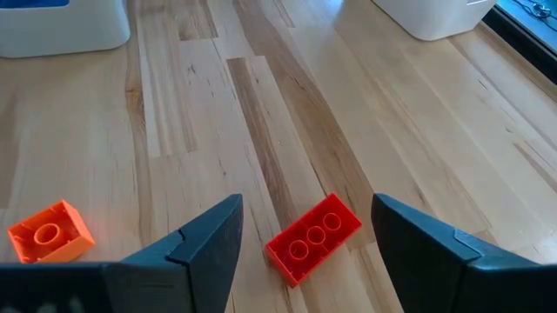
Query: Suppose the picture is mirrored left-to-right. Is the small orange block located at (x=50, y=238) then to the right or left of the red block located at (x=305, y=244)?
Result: right
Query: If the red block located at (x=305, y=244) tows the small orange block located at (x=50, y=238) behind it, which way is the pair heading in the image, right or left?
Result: right
